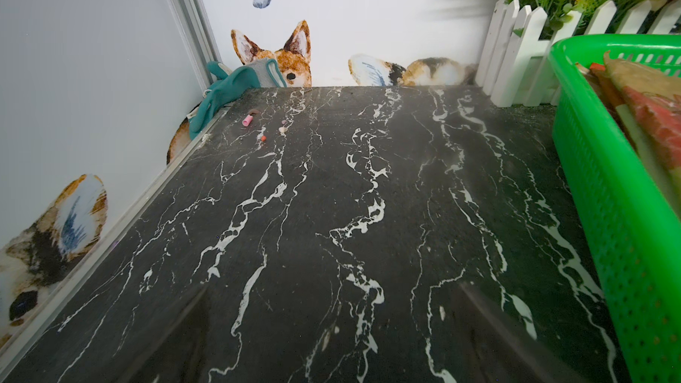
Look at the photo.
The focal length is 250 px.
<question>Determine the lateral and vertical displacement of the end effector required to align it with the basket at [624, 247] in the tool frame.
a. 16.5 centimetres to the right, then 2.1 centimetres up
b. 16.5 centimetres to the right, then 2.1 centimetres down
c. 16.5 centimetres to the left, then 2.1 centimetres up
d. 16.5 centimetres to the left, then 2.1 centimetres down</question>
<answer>b</answer>
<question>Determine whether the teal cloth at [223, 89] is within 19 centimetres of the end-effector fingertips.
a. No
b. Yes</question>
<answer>a</answer>
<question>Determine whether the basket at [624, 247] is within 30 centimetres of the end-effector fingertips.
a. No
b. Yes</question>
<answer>b</answer>
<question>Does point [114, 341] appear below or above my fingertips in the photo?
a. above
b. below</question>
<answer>b</answer>
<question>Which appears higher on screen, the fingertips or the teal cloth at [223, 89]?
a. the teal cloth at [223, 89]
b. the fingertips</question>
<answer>a</answer>
